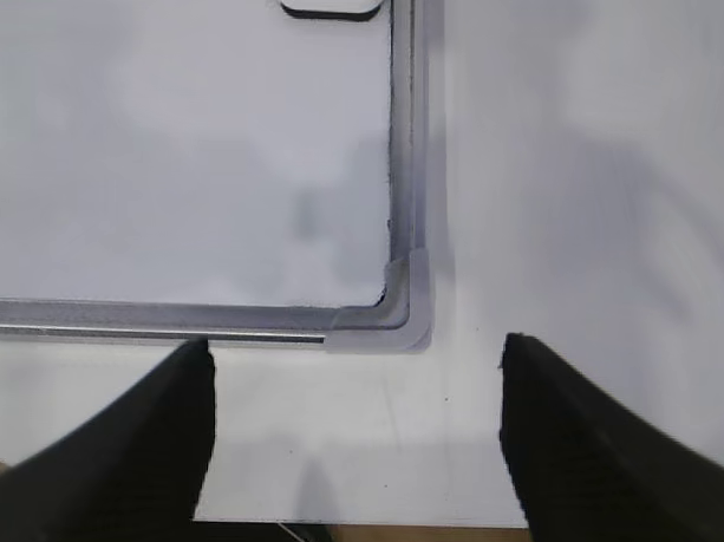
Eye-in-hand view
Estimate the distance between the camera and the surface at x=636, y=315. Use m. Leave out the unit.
0.275
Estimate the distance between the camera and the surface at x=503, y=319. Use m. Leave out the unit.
0.273
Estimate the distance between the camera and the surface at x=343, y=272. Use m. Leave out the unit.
0.274
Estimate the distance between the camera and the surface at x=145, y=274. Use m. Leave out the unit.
0.272
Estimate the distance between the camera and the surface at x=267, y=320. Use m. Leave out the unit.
0.262
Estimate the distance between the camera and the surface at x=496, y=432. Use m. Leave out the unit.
0.260
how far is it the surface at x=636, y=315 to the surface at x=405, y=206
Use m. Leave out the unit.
0.120
